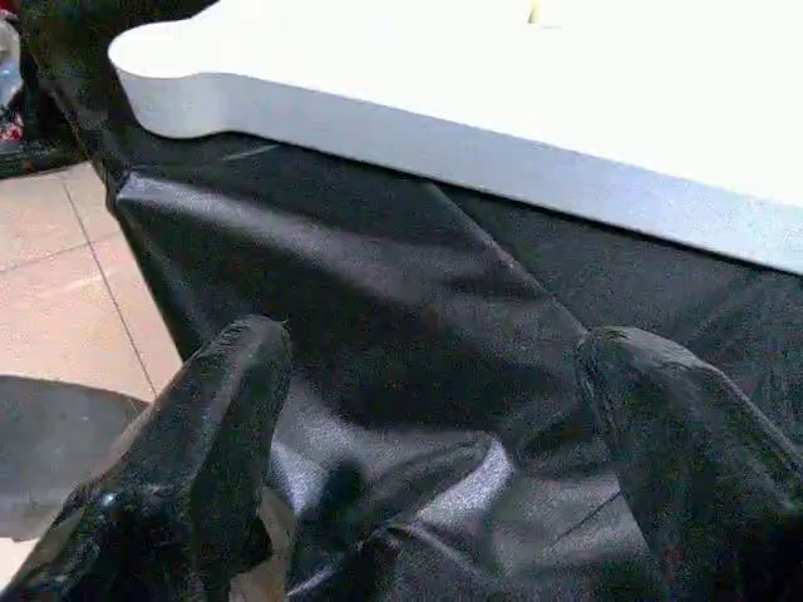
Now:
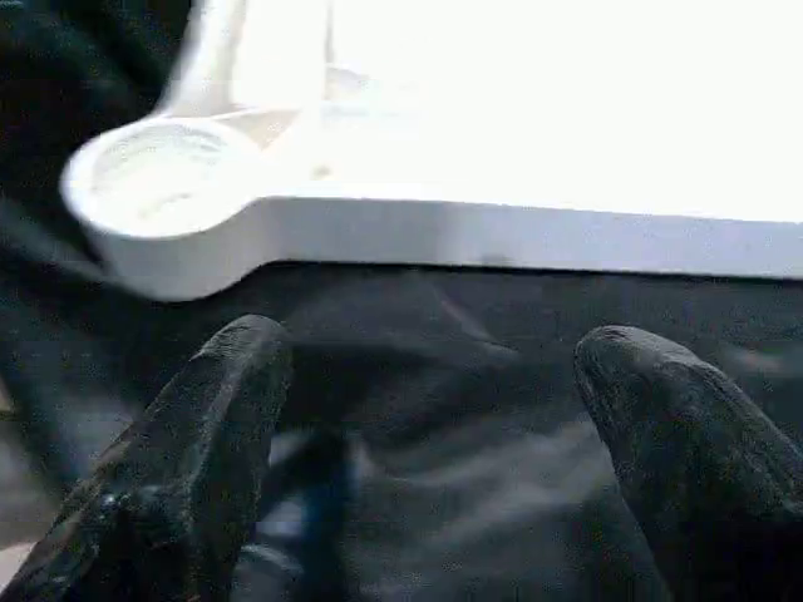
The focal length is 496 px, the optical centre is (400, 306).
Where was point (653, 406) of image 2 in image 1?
on the gripper
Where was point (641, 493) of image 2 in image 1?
on the gripper
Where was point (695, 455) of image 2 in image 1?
on the gripper
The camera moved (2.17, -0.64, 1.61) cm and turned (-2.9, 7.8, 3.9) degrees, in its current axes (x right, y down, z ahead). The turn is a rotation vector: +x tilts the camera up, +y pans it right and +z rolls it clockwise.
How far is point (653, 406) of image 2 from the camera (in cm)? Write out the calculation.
Match in image 1: it moves with the camera, so can't triangulate
Depth by eye ≈ 8.0 cm
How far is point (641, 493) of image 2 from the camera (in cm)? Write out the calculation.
Match in image 1: it moves with the camera, so can't triangulate
Depth by eye ≈ 8.3 cm
